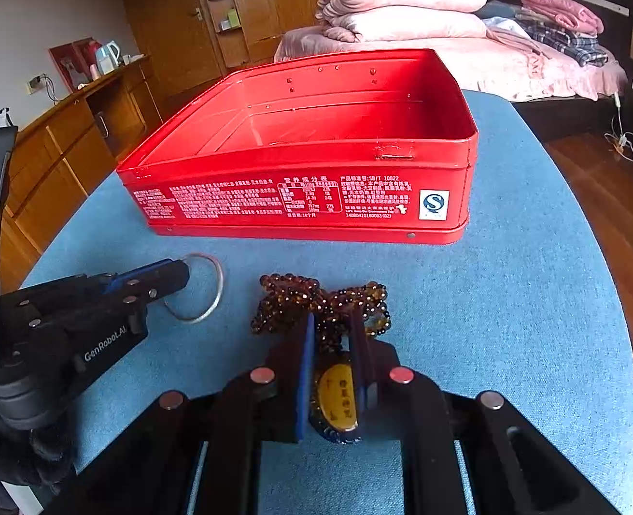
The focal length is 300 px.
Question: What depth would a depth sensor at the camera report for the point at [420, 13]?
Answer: Roughly 787 millimetres.

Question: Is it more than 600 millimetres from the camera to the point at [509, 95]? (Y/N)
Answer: Y

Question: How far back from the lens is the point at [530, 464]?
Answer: That's 41 millimetres.

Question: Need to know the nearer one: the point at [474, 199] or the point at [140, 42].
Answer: The point at [474, 199] is closer.

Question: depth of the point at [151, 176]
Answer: About 175 millimetres.

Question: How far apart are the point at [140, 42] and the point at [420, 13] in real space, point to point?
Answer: 3571 millimetres or so.

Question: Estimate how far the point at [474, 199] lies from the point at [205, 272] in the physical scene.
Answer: approx 191 millimetres

